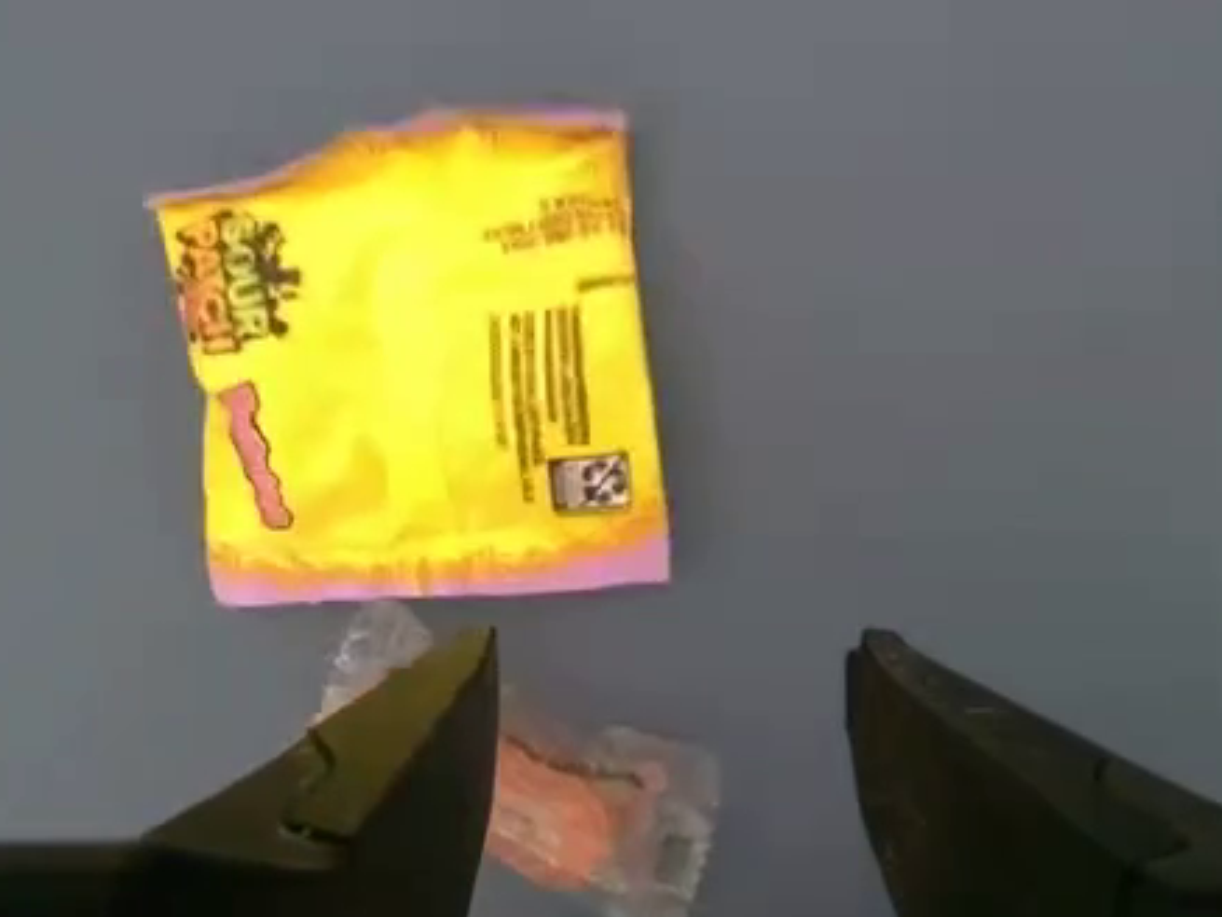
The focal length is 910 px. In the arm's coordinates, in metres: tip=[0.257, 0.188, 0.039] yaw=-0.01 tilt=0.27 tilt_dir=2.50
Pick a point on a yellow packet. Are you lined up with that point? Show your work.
Yellow packet: at (406, 289)
Where the gripper would land: (717, 566)
Offset right in the image: about -0.048 m
Offset up in the image: about 0.045 m
Image right, in the arm's axes = (cos(yaw), sin(yaw)) = (cos(-0.01), sin(-0.01)) = (1.000, -0.010)
Image up, in the arm's axes = (-sin(yaw), cos(yaw)) = (0.010, 1.000)
Move = offset right * image right + offset up * image up = -0.048 * (1.000, -0.010) + 0.045 * (0.010, 1.000) = (-0.048, 0.045) m
Target = tip + move = (0.257, 0.188) + (-0.048, 0.045) = (0.209, 0.233) m
Length of the move = sqrt((-0.048)^2 + 0.045^2) = 0.066 m
Lined up (within 0.02 m)? 0.066 >= 0.02, so no
